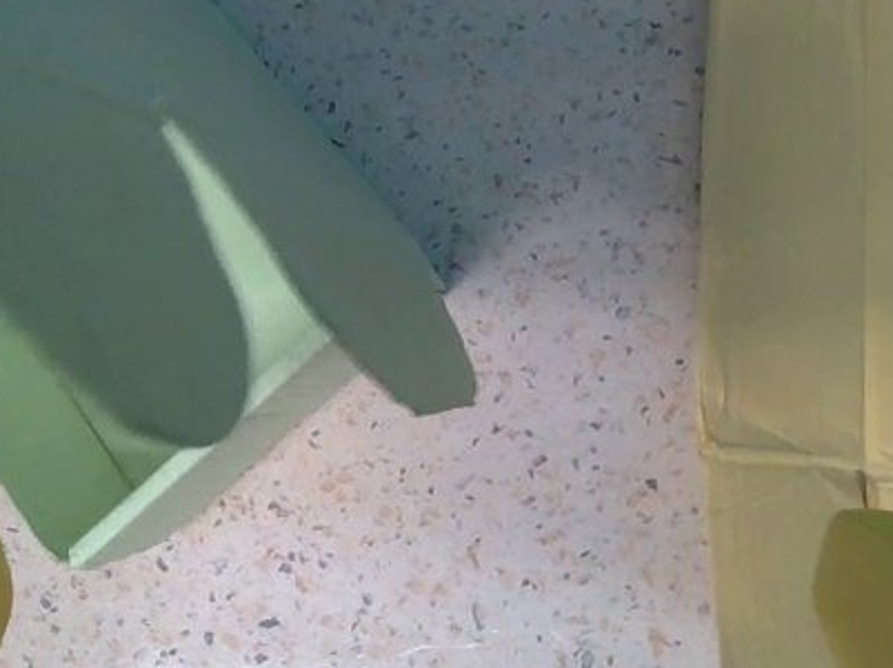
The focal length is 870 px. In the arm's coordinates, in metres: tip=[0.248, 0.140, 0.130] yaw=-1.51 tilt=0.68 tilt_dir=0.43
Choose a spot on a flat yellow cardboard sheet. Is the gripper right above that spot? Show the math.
Flat yellow cardboard sheet: at (883, 136)
Going straight down, the gripper lands at: (551, 460)
Error right in the picture: about 0.077 m
Error up in the picture: about 0.071 m
Picture right, in the arm's axes = (cos(yaw), sin(yaw)) = (cos(-1.51), sin(-1.51)) = (0.061, -0.998)
Picture up, in the arm's axes = (-sin(yaw), cos(yaw)) = (0.998, 0.061)
Move = error right * picture right + error up * picture up = 0.077 * (0.061, -0.998) + 0.071 * (0.998, 0.061) = (0.076, -0.073) m
Target = tip + move = (0.248, 0.140) + (0.076, -0.073) = (0.324, 0.067) m
Distance to move = sqrt(0.076^2 + (-0.073)^2) = 0.105 m
Lined up (within 0.02 m)? 0.105 >= 0.02, so no
